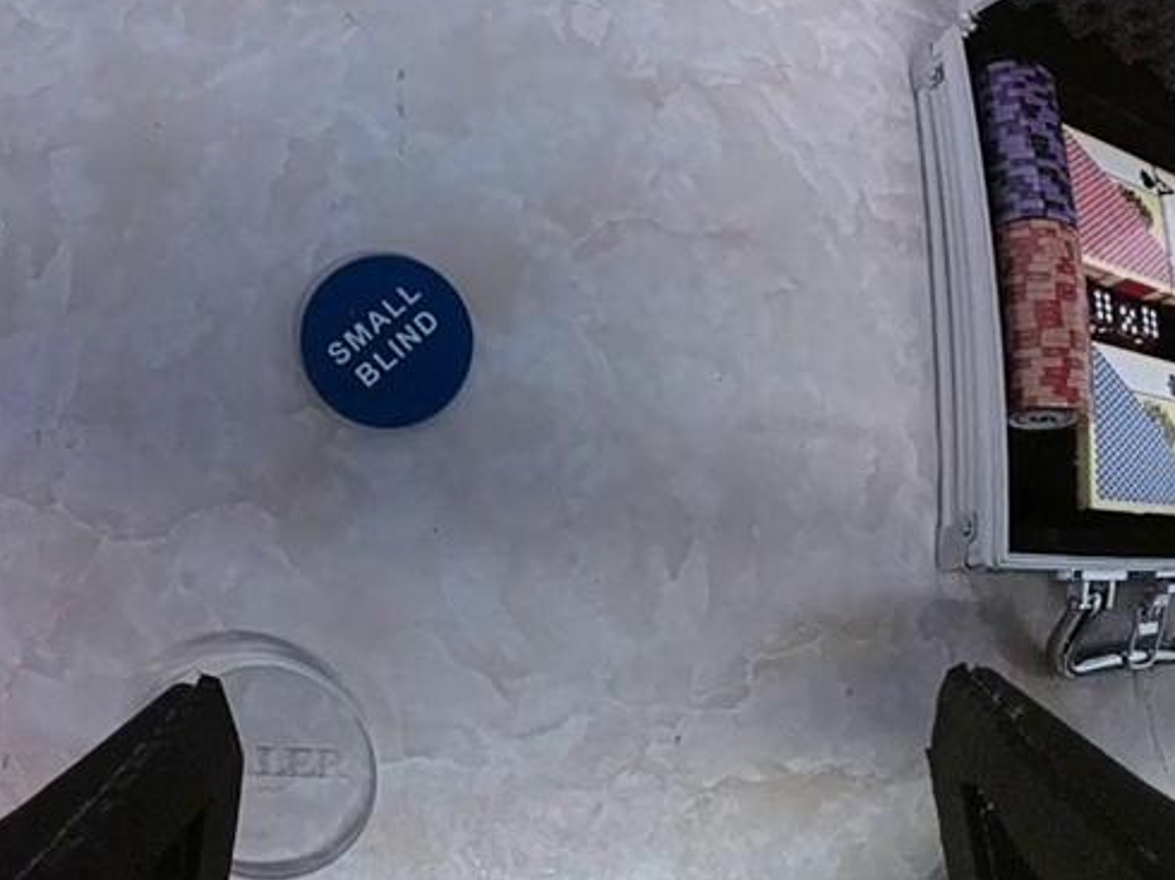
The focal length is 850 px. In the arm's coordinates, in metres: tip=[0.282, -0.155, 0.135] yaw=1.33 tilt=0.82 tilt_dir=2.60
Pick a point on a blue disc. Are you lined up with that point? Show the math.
Blue disc: at (384, 324)
Spot straight below the gripper: (436, 655)
Gap right in the picture ≈ -0.016 m
Gap up in the picture ≈ 0.091 m
Picture right, in the arm's axes = (cos(yaw), sin(yaw)) = (cos(1.33), sin(1.33)) = (0.238, 0.971)
Picture up, in the arm's axes = (-sin(yaw), cos(yaw)) = (-0.971, 0.238)
Move = gap right × picture right + gap up × picture up = -0.016 × (0.238, 0.971) + 0.091 × (-0.971, 0.238) = (-0.092, 0.006) m
Goal = tip + move = (0.282, -0.155) + (-0.092, 0.006) = (0.190, -0.149) m
Length of the move = √((-0.092)² + 0.006²) = 0.092 m
Lined up (within 0.02 m)? 0.092 ≥ 0.02, so no
